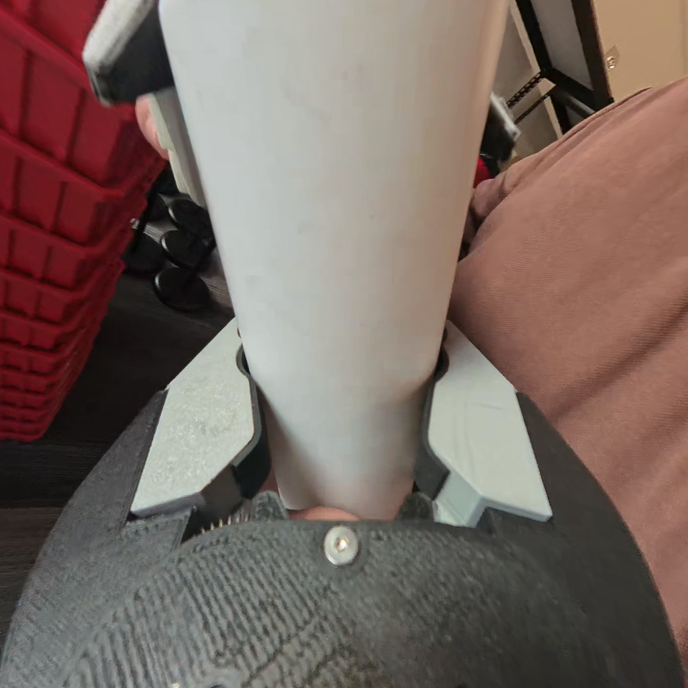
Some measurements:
1. What's the depth to the spot at pixel (649, 59)?
1: 106 cm
2: 184 cm
3: 321 cm
4: 61 cm
2
2. distance the spot at pixel (528, 108) and the spot at pixel (46, 334)
1: 73 cm
2: 276 cm
3: 142 cm
4: 535 cm
2
3. Give me the range from the camera to the spot at pixel (29, 539).
1: 73 cm
2: 34 cm
1
4. I need to know if the spot at pixel (528, 108) is closer than 100 cm to the camera.
1: Yes
2: No
2
5. How far away does the spot at pixel (236, 466) sit from the point where this was shot?
1: 19 cm
2: 11 cm
3: 4 cm
4: 7 cm
4
6. Camera-to-spot at pixel (46, 334) range?
1: 26 cm
2: 15 cm
3: 8 cm
4: 46 cm
4
7. Depth to the spot at pixel (539, 233), please.
1: 25 cm
2: 49 cm
1
8. Tell me the distance from the camera to the spot at pixel (516, 579).
1: 2 cm
2: 5 cm
3: 3 cm
2
